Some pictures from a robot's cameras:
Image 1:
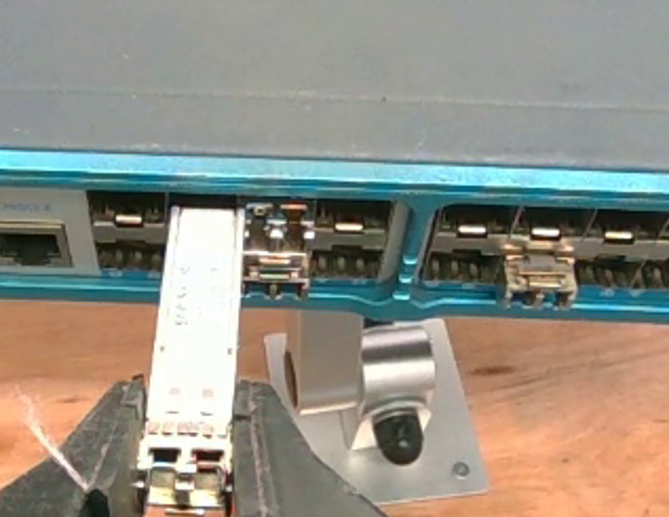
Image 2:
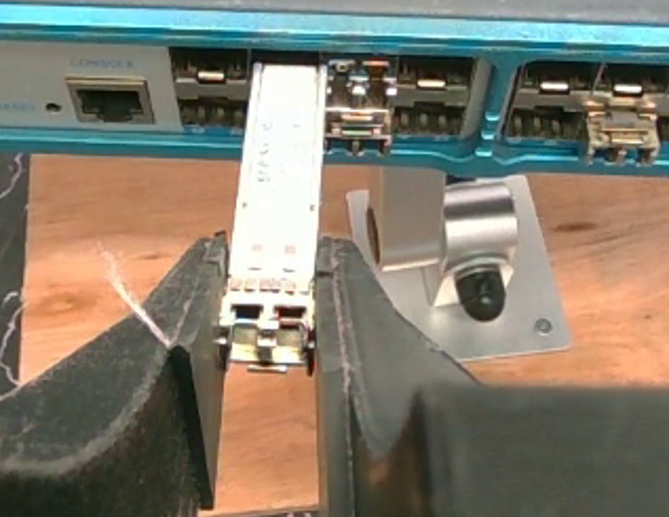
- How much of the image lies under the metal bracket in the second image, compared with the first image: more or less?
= more
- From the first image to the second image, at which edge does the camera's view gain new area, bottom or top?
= bottom
